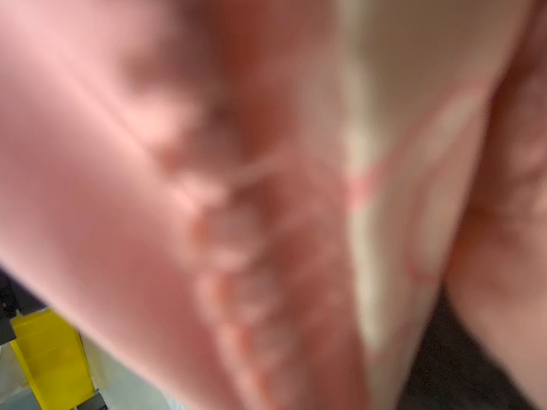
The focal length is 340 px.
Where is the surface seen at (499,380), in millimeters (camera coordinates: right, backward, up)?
(48, -66, -35)

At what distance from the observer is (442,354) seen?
0.248 ft

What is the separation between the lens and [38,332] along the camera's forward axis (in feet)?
2.046

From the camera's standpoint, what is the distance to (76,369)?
0.692m

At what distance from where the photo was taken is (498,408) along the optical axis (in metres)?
0.067

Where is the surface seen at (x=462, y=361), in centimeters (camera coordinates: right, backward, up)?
(4.3, -7.2, -3.3)

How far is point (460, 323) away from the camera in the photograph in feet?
0.228

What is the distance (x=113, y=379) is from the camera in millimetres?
526

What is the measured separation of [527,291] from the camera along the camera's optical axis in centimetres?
5.7

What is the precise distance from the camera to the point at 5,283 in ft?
0.923

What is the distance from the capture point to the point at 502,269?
0.195ft

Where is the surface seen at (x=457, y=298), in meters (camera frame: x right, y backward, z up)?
(0.040, -0.069, -0.019)
